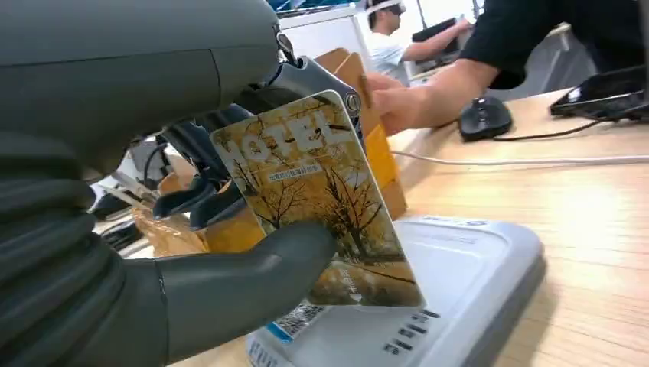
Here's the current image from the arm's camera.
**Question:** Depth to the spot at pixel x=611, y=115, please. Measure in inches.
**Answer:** 11.4 in

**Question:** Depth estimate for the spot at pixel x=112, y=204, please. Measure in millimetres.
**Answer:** 885 mm

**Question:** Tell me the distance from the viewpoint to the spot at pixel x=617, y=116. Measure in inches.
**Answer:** 11.2 in

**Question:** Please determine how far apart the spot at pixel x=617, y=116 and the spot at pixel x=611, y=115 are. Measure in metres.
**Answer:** 0.005 m

